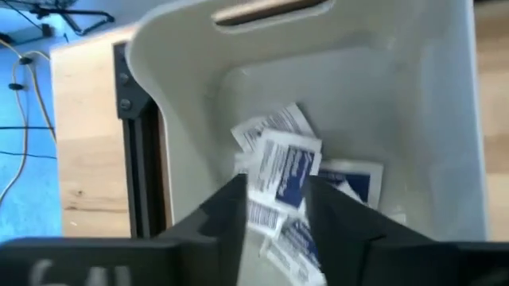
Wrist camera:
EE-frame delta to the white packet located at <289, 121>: right by 0.5 in; up by 0.4 in; forward by 3.0 in
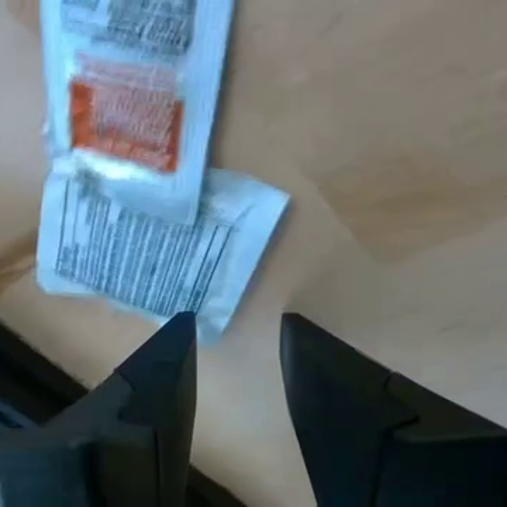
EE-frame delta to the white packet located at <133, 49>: left by 0.8 in; up by 2.4 in; back by 0.6 in
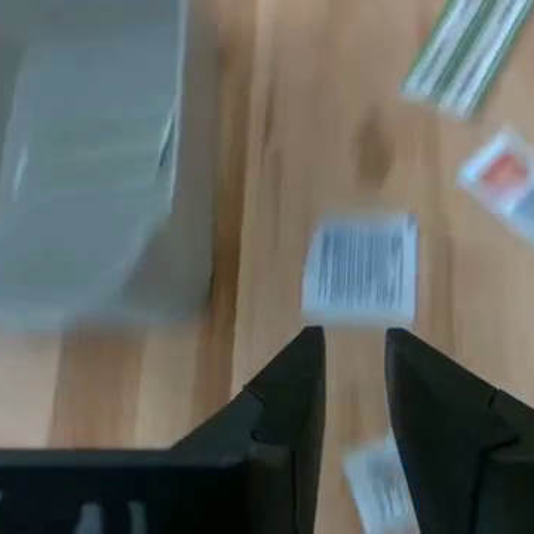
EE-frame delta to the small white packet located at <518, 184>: right by 3.2 in; up by 0.7 in; forward by 4.8 in
